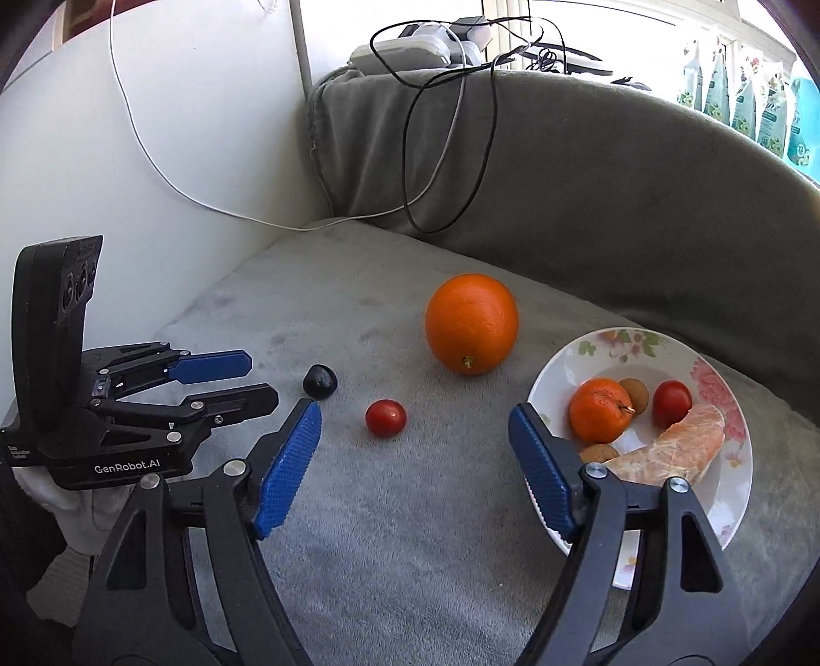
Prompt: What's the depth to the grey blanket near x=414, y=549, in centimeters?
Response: The grey blanket near x=414, y=549 sits about 13.8 centimeters away.

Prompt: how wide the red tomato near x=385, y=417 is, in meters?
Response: About 0.025 meters, judging by the image.

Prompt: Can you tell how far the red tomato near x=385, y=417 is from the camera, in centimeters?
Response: Looks like 18.2 centimeters.

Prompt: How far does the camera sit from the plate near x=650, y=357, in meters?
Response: Roughly 0.181 meters from the viewpoint.

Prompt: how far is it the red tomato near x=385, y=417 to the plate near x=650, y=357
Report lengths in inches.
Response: approx 7.5 inches

